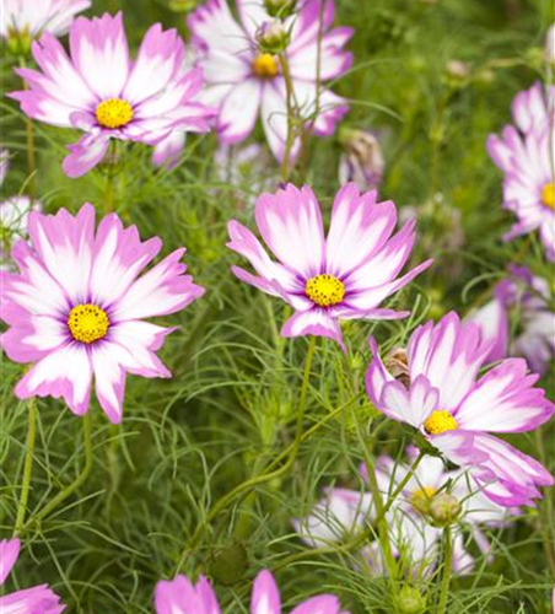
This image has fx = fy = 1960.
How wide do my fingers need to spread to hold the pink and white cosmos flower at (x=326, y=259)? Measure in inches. approximately 2.9 inches
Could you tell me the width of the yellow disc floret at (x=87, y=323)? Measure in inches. approximately 0.6 inches
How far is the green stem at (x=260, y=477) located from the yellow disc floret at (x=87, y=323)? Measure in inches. approximately 3.4 inches
